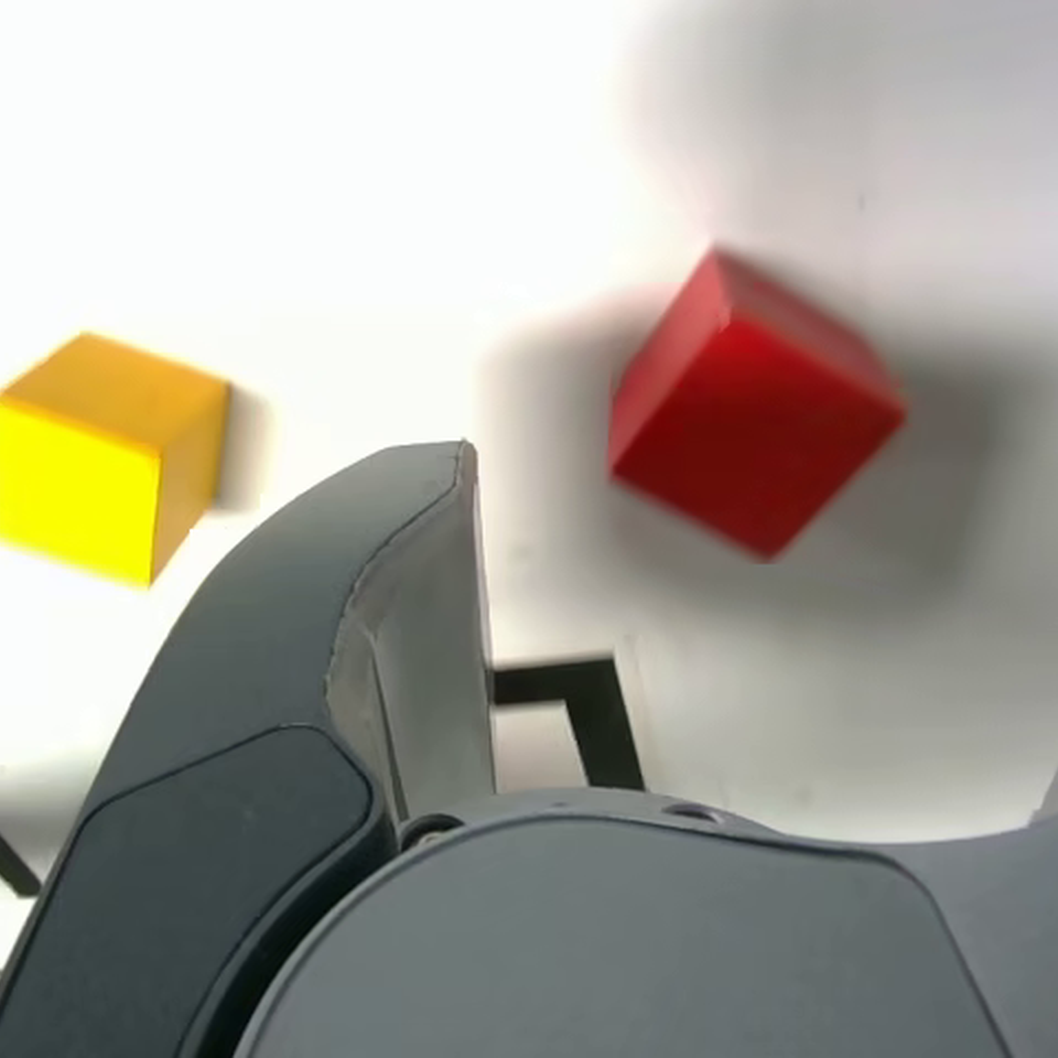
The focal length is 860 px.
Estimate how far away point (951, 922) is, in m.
0.05
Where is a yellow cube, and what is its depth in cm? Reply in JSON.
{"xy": [104, 450], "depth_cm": 18.5}
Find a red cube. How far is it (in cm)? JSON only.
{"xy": [752, 402], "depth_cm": 15.7}
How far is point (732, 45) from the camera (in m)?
0.16
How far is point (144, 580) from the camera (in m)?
0.20
